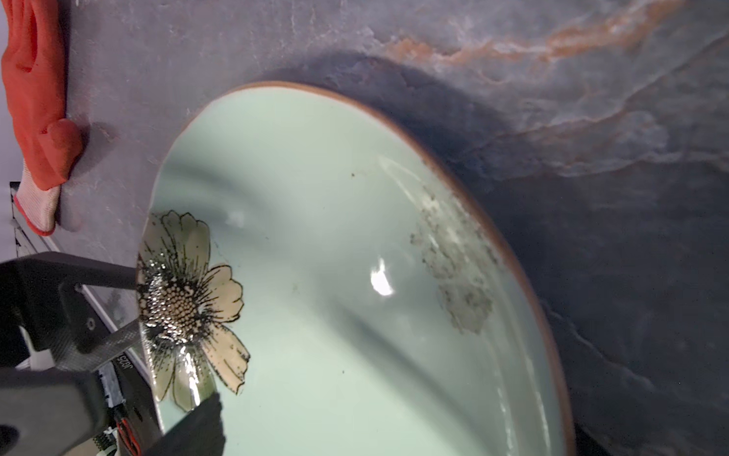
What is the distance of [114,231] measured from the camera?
266 mm

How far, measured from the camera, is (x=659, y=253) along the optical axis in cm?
7.4

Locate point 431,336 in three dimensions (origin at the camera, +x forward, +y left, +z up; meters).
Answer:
(0.099, -0.021, -0.031)

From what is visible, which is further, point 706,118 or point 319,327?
point 319,327

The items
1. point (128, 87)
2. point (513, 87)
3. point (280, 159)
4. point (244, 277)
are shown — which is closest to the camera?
point (513, 87)

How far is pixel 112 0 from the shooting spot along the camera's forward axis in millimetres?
213

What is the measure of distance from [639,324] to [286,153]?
11.0 cm

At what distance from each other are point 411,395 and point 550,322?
0.160 feet

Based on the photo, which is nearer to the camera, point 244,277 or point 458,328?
point 458,328

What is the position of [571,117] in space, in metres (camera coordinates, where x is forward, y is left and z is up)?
(0.080, -0.051, 0.025)

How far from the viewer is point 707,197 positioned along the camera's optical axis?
6.8 centimetres

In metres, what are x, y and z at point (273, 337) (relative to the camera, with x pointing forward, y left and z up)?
(0.146, 0.040, -0.045)

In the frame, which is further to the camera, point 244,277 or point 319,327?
point 244,277

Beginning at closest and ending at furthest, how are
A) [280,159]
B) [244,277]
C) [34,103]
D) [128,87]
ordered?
[280,159] < [244,277] < [128,87] < [34,103]

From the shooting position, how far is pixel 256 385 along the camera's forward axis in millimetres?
154

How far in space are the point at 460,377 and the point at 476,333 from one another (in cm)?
1.6

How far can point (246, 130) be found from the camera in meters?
0.120

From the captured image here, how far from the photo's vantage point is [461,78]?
0.094 meters

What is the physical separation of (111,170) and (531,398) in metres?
0.297

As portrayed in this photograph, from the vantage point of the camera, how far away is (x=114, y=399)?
274 millimetres

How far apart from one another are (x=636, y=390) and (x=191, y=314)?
17.5 cm

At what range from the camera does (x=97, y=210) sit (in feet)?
0.922

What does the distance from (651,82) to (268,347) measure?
0.153 m
